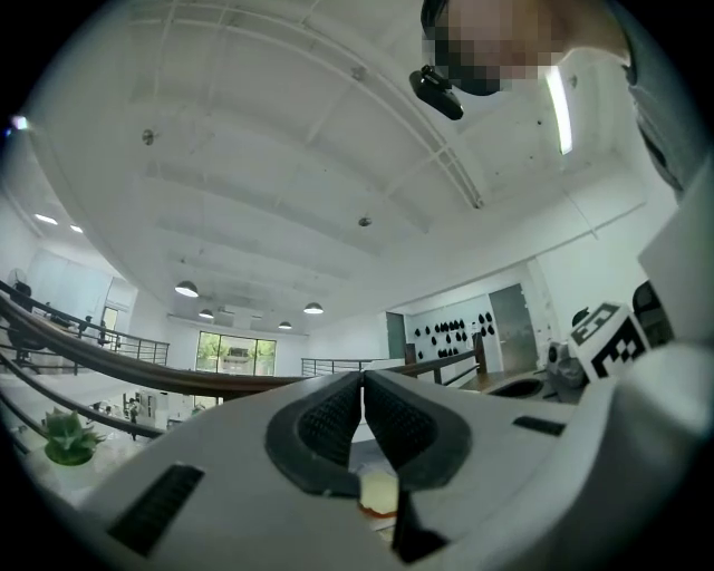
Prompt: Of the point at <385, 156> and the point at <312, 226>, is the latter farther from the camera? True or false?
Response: true

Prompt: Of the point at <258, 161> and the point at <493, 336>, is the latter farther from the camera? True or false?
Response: true

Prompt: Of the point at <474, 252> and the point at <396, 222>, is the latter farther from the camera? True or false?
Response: true

